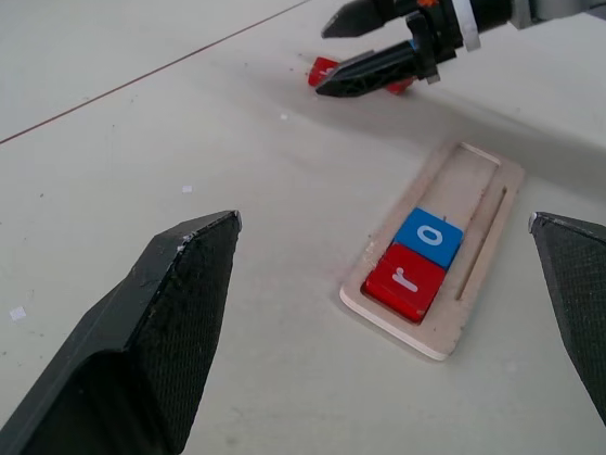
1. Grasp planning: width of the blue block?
about 0.031 m
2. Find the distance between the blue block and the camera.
about 0.230 m
